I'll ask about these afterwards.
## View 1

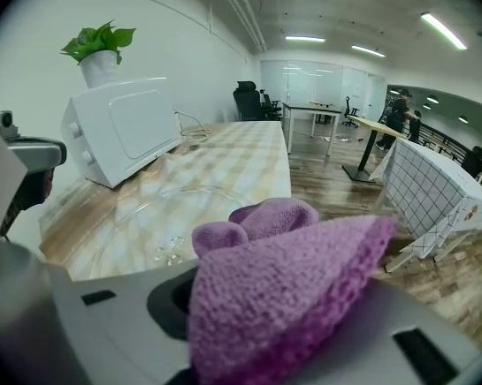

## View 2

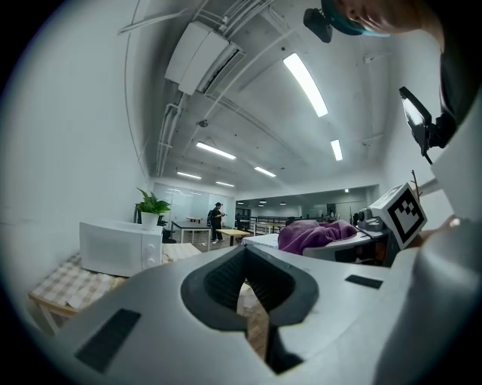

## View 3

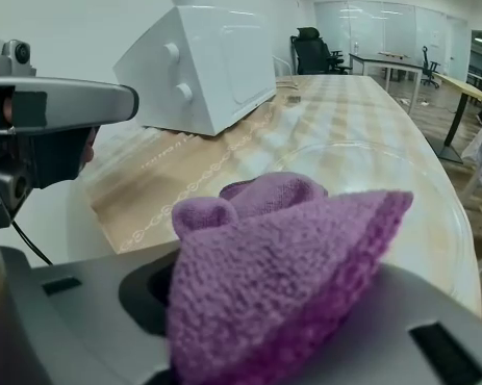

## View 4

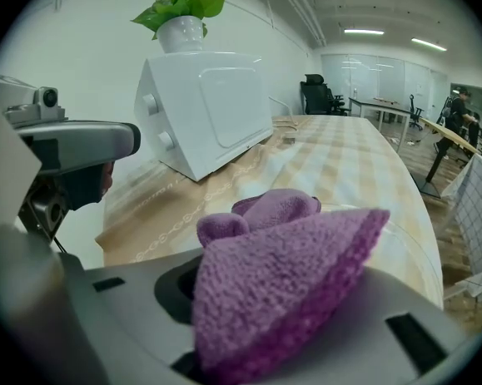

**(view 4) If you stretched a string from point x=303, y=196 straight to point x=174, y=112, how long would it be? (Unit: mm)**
223mm

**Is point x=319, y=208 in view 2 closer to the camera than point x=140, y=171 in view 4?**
no

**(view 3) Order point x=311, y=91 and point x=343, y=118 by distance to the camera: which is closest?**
point x=343, y=118

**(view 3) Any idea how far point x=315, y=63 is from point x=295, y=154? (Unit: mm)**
2179mm

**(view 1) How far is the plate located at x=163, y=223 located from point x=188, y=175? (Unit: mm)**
140mm

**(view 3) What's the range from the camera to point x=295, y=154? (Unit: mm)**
229mm

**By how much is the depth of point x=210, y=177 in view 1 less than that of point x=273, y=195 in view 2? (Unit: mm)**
5089mm

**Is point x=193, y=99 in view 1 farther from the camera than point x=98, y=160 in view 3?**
yes

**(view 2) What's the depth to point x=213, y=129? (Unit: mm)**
3258mm

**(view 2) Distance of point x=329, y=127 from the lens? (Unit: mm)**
2328mm

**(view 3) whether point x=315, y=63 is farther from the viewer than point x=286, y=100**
yes

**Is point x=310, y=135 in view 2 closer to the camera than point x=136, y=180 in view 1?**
no

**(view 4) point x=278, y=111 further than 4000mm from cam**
no

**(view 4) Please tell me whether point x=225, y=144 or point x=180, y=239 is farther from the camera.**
point x=225, y=144

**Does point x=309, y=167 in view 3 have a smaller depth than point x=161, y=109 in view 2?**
yes

